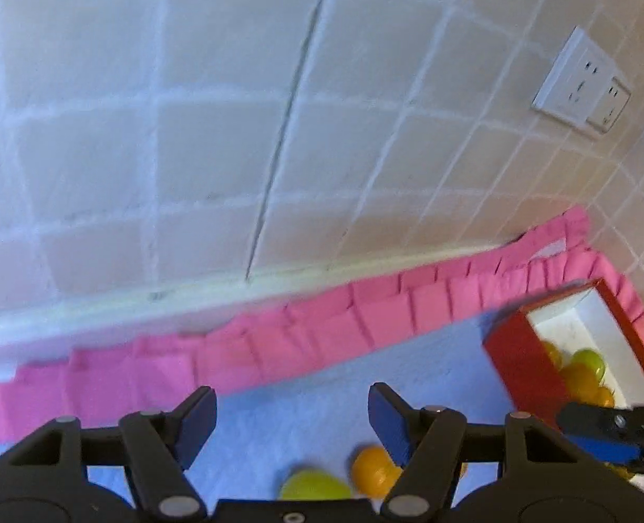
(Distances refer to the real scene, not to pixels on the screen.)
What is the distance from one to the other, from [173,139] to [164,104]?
0.87 inches

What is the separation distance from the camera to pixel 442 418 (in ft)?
0.30

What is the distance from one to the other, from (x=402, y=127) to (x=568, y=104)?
179 mm

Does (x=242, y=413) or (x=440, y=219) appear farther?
(x=440, y=219)

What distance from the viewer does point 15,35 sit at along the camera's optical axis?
106 millimetres

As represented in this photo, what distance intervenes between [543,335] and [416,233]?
0.692 ft

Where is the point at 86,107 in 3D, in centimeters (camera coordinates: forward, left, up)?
(15.0, 10.6, 7.4)

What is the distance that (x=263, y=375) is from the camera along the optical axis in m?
0.28

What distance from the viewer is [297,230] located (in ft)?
0.95

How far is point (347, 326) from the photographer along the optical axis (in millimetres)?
327

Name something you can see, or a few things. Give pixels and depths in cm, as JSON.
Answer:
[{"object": "box", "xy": [527, 357], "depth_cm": 32.0}, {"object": "orange", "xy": [372, 463], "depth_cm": 23.7}, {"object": "green fruit", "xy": [312, 484], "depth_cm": 20.4}]

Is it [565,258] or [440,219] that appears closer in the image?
[440,219]

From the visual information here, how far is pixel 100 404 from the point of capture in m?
0.22

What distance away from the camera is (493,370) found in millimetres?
352

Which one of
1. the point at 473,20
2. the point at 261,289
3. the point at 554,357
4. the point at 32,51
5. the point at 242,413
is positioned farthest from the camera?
the point at 554,357

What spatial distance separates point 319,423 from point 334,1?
0.864 feet

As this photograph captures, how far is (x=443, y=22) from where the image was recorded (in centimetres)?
19.2

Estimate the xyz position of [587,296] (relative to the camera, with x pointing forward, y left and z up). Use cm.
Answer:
(44.6, -35.9, -3.8)
